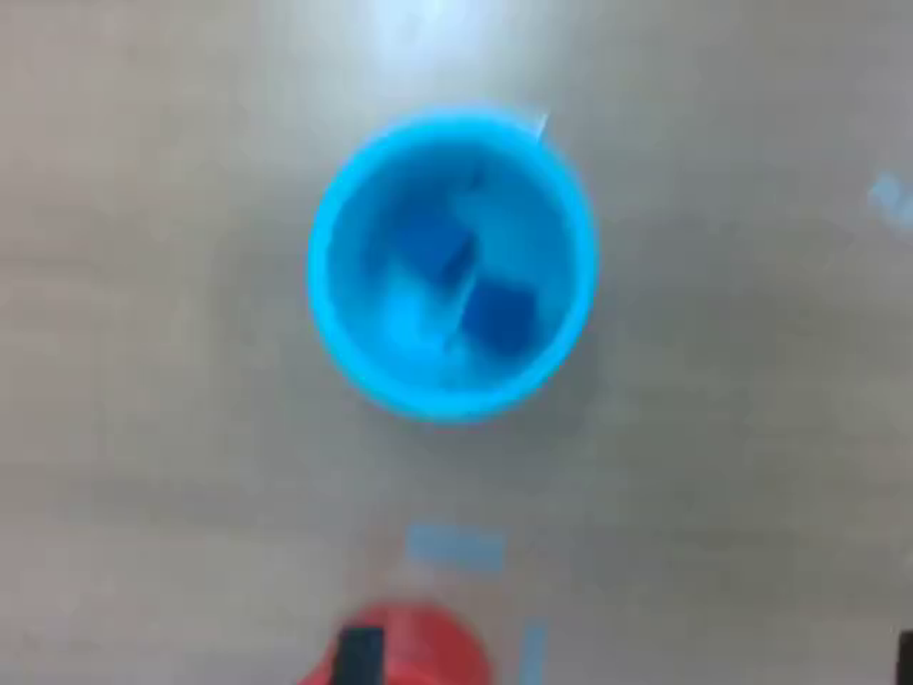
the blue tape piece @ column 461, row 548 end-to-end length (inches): 1.7
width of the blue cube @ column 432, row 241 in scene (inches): 1.4
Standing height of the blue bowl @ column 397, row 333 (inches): 3.1
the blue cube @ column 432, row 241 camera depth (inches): 14.2
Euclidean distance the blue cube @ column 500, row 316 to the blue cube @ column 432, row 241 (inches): 1.6
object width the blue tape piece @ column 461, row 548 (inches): 0.7
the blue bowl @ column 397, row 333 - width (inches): 4.1
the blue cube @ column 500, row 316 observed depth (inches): 14.1
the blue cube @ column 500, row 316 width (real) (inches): 1.1
